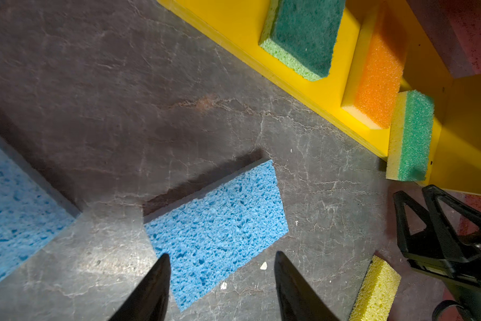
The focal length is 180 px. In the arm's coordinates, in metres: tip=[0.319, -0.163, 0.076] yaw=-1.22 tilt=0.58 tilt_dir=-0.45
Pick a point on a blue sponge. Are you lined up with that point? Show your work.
Blue sponge: at (214, 230)
Going straight down, the gripper lands at: (192, 224)
Offset right in the image ≈ 0.020 m
Offset up in the image ≈ -0.008 m
Image right, in the arm's axes = (cos(yaw), sin(yaw)) = (cos(-1.22), sin(-1.22)) = (0.344, -0.939)
Image up, in the arm's axes = (-sin(yaw), cos(yaw)) = (0.939, 0.344)
Move = offset right × image right + offset up × image up = 0.020 × (0.344, -0.939) + (-0.008) × (0.939, 0.344) = (-0.001, -0.022) m
New position = tip + move = (0.319, -0.163) + (-0.001, -0.022) = (0.318, -0.185) m
Distance to move = √((-0.001)² + (-0.022)²) = 0.022 m
Lined up (within 0.02 m)? 0.022 ≥ 0.02, so no
